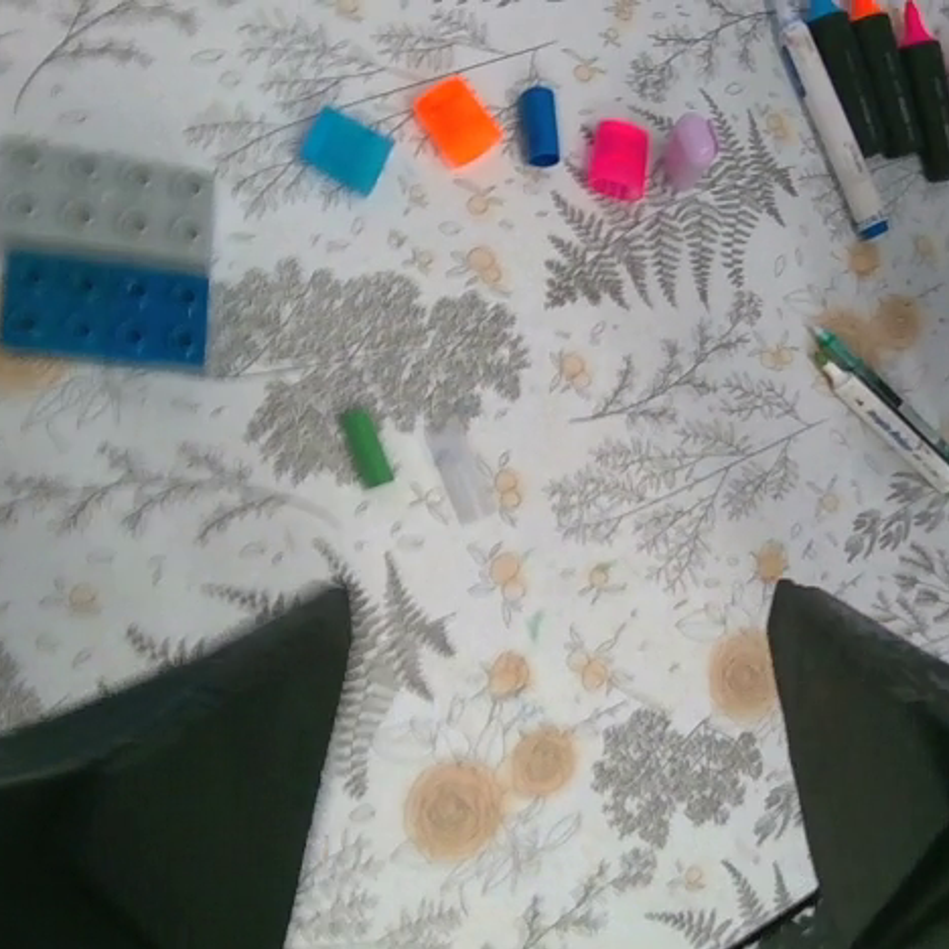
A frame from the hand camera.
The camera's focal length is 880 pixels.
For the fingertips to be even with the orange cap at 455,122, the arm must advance 27 centimeters.
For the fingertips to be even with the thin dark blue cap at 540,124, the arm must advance 29 centimeters.
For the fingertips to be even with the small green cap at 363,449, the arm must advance 15 centimeters.
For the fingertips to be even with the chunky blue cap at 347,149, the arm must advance 25 centimeters.
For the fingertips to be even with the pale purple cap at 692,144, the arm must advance 28 centimeters.
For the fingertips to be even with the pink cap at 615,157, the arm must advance 29 centimeters.
